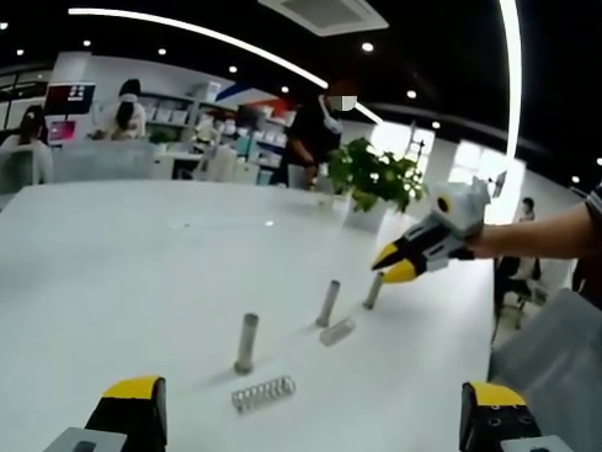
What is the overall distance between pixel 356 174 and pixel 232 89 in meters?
5.10

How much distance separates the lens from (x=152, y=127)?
4144mm

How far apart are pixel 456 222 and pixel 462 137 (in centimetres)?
528.0

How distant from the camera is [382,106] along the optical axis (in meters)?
4.75

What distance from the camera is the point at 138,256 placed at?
0.34 meters

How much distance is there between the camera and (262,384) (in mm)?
182

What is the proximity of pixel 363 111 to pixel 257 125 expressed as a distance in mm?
2494

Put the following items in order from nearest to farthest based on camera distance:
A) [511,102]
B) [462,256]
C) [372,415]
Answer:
[372,415], [462,256], [511,102]

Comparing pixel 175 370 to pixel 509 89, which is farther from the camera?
pixel 509 89

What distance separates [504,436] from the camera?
0.135 feet

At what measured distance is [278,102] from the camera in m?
5.41

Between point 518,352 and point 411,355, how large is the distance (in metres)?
0.19

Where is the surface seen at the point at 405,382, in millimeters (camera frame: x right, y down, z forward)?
(108, 159, 219)

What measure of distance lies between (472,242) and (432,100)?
480.9 centimetres

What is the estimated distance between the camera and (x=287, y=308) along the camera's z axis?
318mm

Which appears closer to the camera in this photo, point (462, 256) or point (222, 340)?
point (222, 340)

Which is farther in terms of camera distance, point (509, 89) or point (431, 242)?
point (509, 89)

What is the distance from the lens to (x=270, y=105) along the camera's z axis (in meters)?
5.36

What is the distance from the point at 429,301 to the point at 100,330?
51.4 centimetres

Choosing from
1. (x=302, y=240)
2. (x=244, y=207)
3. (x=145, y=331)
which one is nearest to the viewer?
(x=145, y=331)

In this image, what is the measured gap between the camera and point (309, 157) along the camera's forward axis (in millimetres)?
1560

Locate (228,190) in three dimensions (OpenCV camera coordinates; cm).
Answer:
(-31.1, -15.8, 108.8)

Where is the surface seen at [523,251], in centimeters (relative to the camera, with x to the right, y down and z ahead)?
(34.4, 2.6, 29.5)
